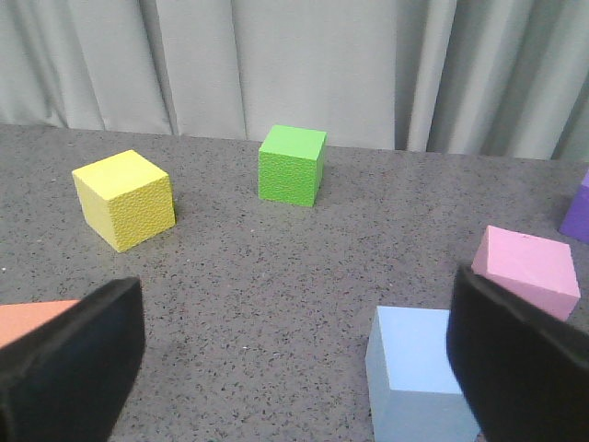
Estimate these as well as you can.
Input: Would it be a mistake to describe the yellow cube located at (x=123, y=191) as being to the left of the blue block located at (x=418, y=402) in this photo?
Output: No.
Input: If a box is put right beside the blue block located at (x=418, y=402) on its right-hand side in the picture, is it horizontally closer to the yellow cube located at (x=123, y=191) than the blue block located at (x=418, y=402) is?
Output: No.
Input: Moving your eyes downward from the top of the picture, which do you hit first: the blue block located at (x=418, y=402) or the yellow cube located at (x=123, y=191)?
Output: The yellow cube.
